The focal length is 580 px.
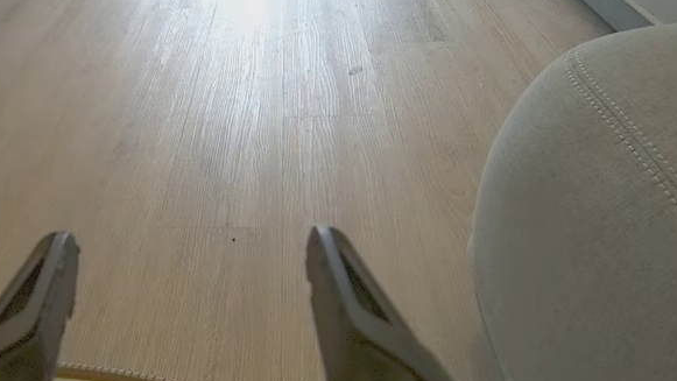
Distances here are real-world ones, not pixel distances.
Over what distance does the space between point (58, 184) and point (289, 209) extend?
391 mm

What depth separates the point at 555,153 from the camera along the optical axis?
1.488ft

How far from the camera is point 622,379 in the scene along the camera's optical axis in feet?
1.18

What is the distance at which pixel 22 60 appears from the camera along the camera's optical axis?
1.26 metres

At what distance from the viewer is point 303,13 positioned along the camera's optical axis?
144.2 centimetres

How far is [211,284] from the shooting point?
736mm

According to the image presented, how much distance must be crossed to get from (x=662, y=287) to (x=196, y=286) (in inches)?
20.59

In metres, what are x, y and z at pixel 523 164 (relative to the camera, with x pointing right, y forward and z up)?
(0.137, 0.491, 0.021)

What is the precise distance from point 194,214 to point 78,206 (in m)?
0.19

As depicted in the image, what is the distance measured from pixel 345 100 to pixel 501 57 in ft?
1.11

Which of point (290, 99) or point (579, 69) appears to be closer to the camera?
point (579, 69)

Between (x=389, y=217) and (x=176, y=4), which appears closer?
(x=389, y=217)

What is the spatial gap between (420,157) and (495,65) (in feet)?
1.16

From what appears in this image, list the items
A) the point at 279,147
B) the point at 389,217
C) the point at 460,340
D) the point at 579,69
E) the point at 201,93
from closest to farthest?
1. the point at 579,69
2. the point at 460,340
3. the point at 389,217
4. the point at 279,147
5. the point at 201,93

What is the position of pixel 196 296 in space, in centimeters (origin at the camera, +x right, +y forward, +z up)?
(-17.8, 71.9, -13.6)

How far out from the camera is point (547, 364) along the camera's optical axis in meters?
0.45

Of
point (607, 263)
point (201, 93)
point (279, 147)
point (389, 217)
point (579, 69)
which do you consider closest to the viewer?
point (607, 263)

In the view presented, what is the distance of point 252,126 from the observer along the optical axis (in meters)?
1.03

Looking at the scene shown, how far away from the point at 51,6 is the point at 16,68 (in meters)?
0.42

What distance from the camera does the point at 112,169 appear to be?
0.92 meters

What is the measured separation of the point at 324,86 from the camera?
114.8cm

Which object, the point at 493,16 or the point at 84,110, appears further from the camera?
the point at 493,16

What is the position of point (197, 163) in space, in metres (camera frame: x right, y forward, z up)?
(-0.232, 0.939, 0.043)
